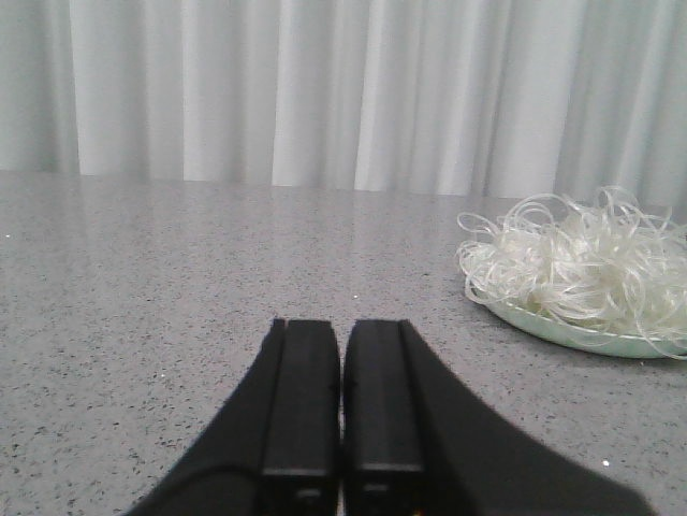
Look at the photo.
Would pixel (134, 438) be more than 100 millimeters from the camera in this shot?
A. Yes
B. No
A
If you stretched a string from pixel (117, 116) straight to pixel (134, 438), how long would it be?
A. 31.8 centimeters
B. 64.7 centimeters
B
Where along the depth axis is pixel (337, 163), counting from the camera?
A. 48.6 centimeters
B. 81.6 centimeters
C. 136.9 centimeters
B
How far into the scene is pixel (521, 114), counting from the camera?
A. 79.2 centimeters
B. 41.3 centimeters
A
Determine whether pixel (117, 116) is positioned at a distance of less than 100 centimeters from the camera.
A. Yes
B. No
A
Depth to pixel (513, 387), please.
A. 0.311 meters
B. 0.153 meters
A
